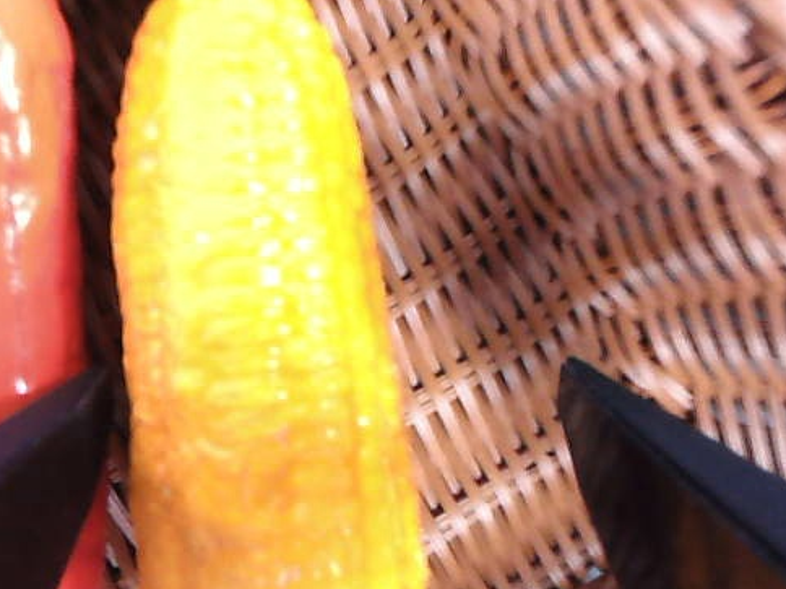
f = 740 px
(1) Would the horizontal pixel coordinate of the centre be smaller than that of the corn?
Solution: No
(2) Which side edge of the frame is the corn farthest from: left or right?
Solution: Right
